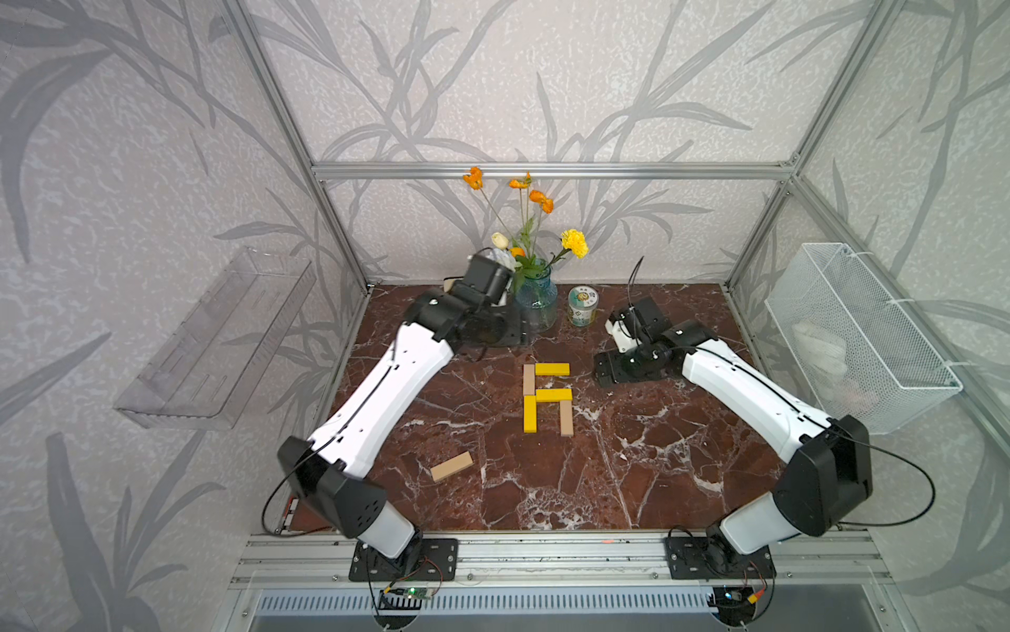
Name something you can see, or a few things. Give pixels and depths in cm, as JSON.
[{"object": "yellow block", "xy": [544, 394], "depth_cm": 97.7}, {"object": "yellow block near vase", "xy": [540, 369], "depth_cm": 103.2}, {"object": "small green-lidded can", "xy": [583, 299], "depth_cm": 107.9}, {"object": "white wire mesh basket", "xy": [846, 345], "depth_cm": 77.8}, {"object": "aluminium front rail", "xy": [566, 558], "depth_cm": 76.6}, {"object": "white cloth in basket", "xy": [826, 353], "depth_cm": 77.6}]
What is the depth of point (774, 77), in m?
0.825
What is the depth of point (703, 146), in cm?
94.3
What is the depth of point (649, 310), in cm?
66.1
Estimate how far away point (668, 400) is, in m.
0.978
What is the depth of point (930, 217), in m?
0.665
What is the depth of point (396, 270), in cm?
124.3
